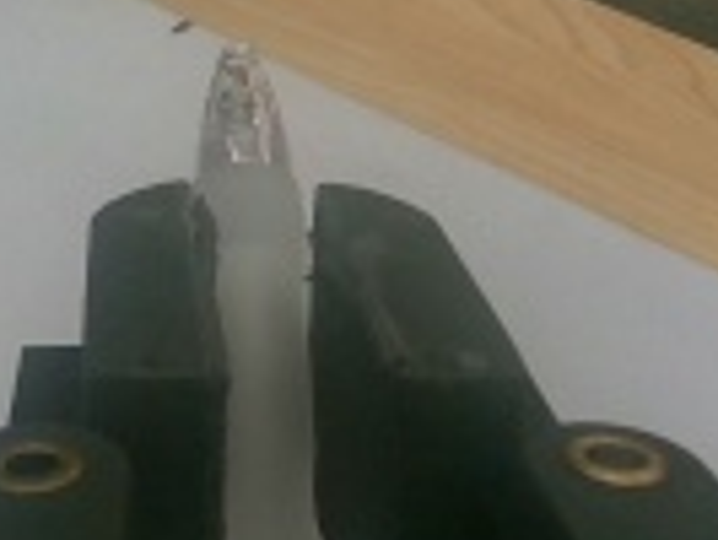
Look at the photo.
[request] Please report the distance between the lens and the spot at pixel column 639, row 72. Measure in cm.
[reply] about 37.2 cm
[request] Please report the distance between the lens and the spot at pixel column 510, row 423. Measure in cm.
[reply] about 8.0 cm
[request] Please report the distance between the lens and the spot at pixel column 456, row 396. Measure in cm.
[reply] about 7.9 cm
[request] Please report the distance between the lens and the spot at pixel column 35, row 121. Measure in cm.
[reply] about 30.9 cm
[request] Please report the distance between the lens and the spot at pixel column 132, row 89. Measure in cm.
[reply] about 32.0 cm
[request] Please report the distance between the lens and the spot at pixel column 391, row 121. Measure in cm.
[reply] about 32.0 cm
